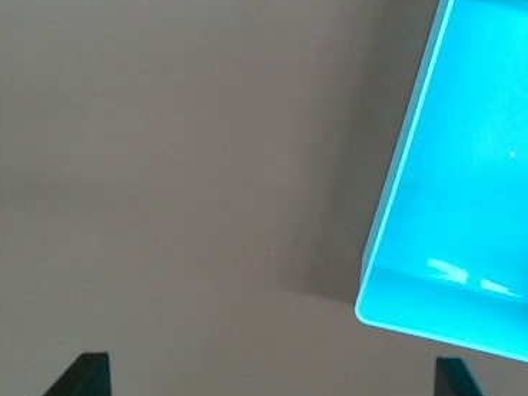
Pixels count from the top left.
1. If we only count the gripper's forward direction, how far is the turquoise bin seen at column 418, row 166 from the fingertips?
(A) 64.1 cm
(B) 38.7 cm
B
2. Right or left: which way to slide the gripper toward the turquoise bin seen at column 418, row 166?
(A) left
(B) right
B
